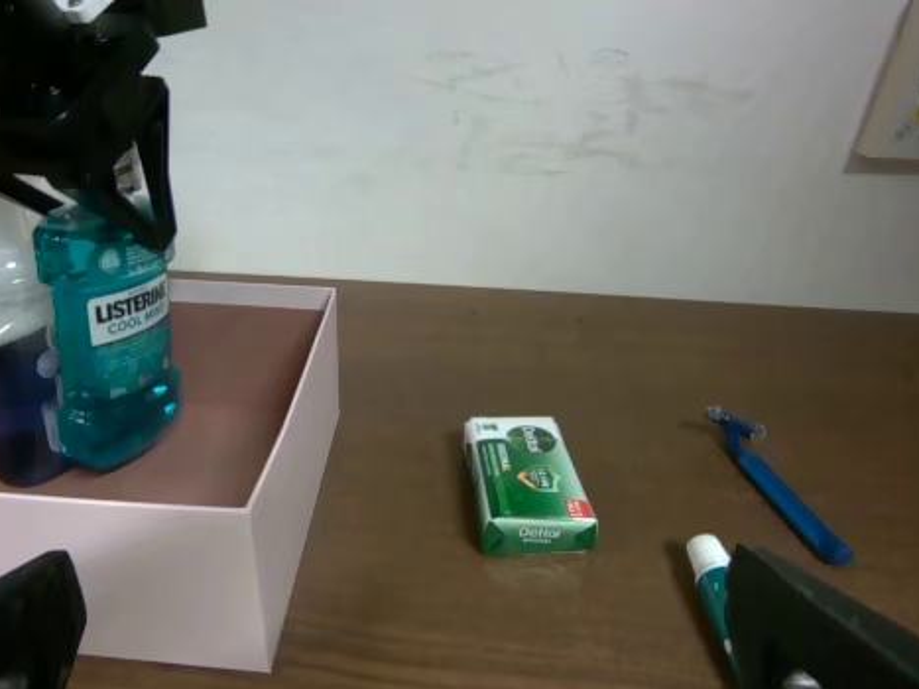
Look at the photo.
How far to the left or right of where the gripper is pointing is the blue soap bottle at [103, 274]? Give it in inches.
Just about 5.3 in to the left.
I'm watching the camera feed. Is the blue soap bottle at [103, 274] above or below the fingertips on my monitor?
The blue soap bottle at [103, 274] appears above the fingertips in the photo.
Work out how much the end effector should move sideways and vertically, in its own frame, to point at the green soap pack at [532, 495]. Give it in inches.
Move the gripper 2.8 in to the right and 5.1 in down.
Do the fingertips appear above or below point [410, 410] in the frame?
In the frame, the fingertips are below point [410, 410].
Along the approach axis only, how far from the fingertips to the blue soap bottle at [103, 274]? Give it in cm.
Close to 21.1 cm.
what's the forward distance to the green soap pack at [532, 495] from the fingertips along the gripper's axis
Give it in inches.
Estimated 7.6 in.
